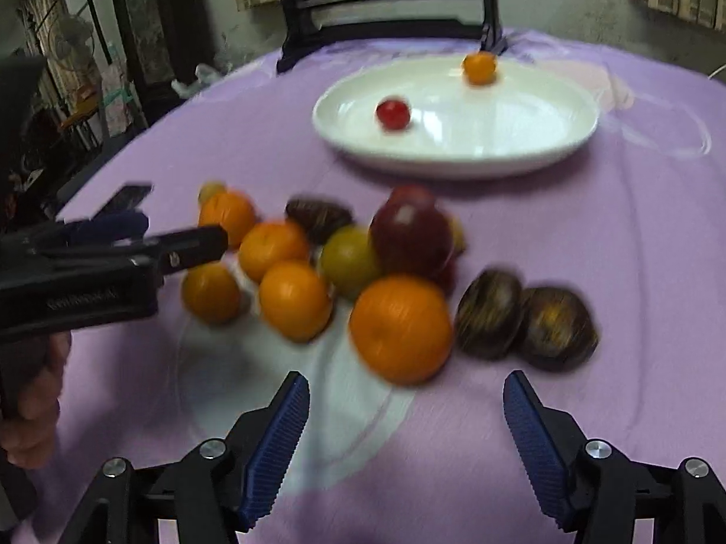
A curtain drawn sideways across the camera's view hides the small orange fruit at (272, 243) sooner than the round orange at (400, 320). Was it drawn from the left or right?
left
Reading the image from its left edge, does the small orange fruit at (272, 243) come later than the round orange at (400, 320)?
no
